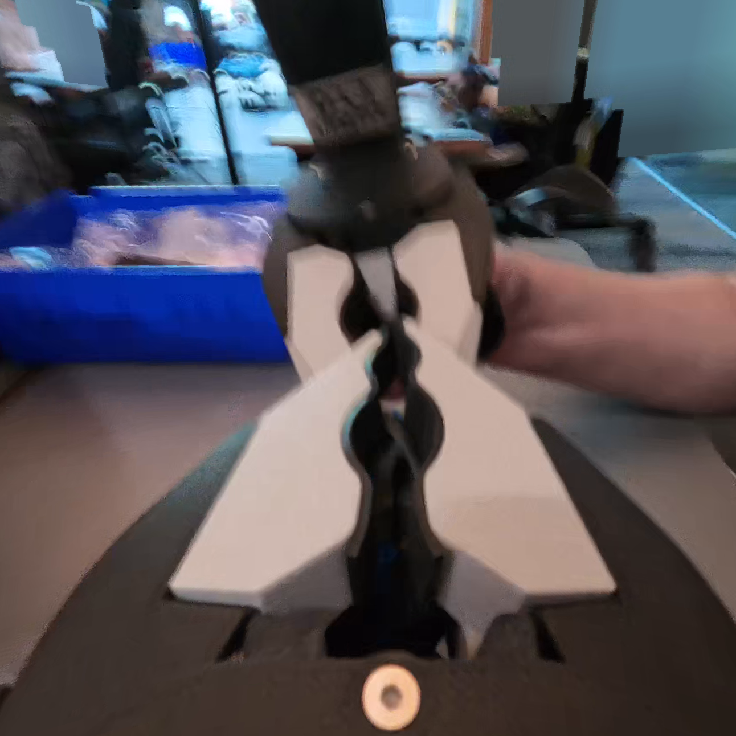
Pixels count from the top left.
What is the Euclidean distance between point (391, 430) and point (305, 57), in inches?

About 5.5 in.

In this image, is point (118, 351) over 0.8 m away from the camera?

No.

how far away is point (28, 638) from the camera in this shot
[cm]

About 25.3 cm.

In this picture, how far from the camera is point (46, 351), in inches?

About 17.5 in.

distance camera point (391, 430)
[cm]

About 12.5 cm.

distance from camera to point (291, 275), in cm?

About 18.2 cm.

